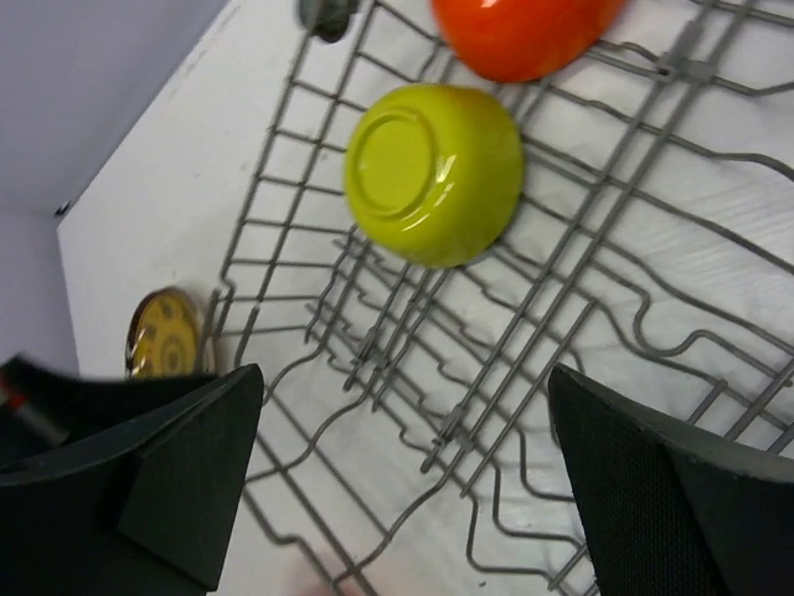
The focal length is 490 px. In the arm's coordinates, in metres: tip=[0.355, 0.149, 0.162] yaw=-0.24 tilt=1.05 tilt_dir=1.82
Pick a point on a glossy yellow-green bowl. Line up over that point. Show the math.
Glossy yellow-green bowl: at (434, 162)
Where the gripper would land: (581, 338)
Offset right in the image: about -0.053 m
Offset up in the image: about 0.092 m
Image right, in the arm's axes = (cos(yaw), sin(yaw)) = (cos(-0.24), sin(-0.24)) = (0.971, -0.238)
Image up, in the arm's axes = (-sin(yaw), cos(yaw)) = (0.238, 0.971)
Move = offset right * image right + offset up * image up = -0.053 * (0.971, -0.238) + 0.092 * (0.238, 0.971) = (-0.030, 0.102) m
Target = tip + move = (0.355, 0.149) + (-0.030, 0.102) = (0.325, 0.251) m
Distance to move = sqrt((-0.030)^2 + 0.102^2) = 0.106 m
Lined up before moving (within 0.02 m)? 0.106 >= 0.02, so no
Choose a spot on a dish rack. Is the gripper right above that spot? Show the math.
Dish rack: at (410, 468)
Where the gripper would land: (581, 338)
Offset right in the image: about -0.119 m
Offset up in the image: about -0.095 m
Image right, in the arm's axes = (cos(yaw), sin(yaw)) = (cos(-0.24), sin(-0.24)) = (0.971, -0.238)
Image up, in the arm's axes = (-sin(yaw), cos(yaw)) = (0.238, 0.971)
Move = offset right * image right + offset up * image up = -0.119 * (0.971, -0.238) + (-0.095) * (0.238, 0.971) = (-0.138, -0.064) m
Target = tip + move = (0.355, 0.149) + (-0.138, -0.064) = (0.217, 0.085) m
Distance to move = sqrt((-0.138)^2 + (-0.064)^2) = 0.152 m
Lined up (within 0.02 m)? 0.152 >= 0.02, so no
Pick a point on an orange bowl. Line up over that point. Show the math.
Orange bowl: at (509, 40)
Where the gripper would land: (581, 338)
Offset right in the image: about -0.018 m
Offset up in the image: about 0.150 m
Image right, in the arm's axes = (cos(yaw), sin(yaw)) = (cos(-0.24), sin(-0.24)) = (0.971, -0.238)
Image up, in the arm's axes = (-sin(yaw), cos(yaw)) = (0.238, 0.971)
Move = offset right * image right + offset up * image up = -0.018 * (0.971, -0.238) + 0.150 * (0.238, 0.971) = (0.018, 0.150) m
Target = tip + move = (0.355, 0.149) + (0.018, 0.150) = (0.373, 0.299) m
Distance to move = sqrt(0.018^2 + 0.150^2) = 0.151 m
Lined up before moving (within 0.02 m)? 0.151 >= 0.02, so no
